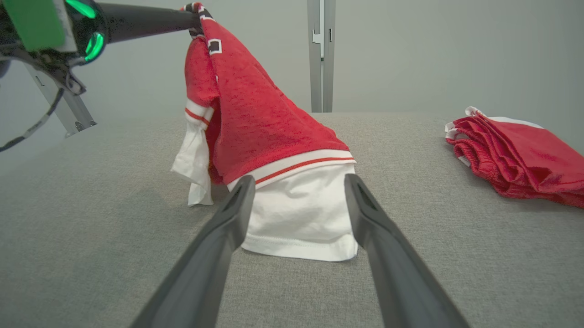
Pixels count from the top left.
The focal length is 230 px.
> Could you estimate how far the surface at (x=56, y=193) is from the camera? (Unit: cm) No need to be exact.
About 32 centimeters.
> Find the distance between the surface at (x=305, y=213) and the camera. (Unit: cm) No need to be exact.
Its depth is about 21 centimeters.
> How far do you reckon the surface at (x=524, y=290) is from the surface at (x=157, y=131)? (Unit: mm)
Looks like 571 millimeters.
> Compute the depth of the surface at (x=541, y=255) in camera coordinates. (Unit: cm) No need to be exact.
It's 19 centimeters away.
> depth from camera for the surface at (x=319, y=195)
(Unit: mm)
217 millimeters or so.
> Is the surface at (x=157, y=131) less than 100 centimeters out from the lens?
yes
